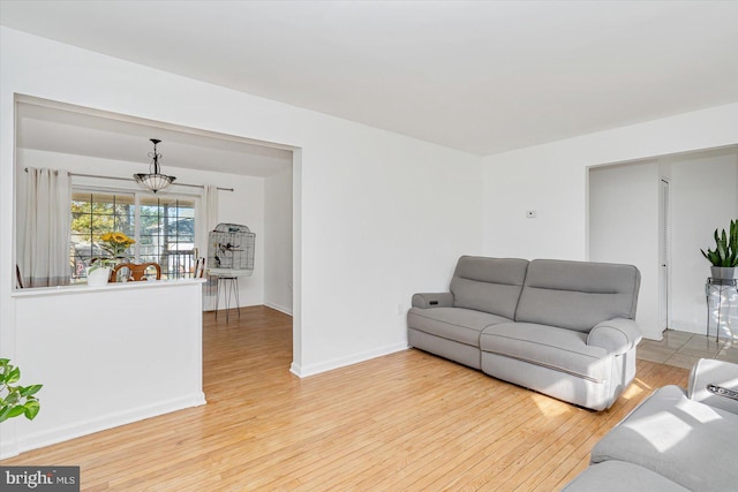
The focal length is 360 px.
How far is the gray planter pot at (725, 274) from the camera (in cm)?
411.7
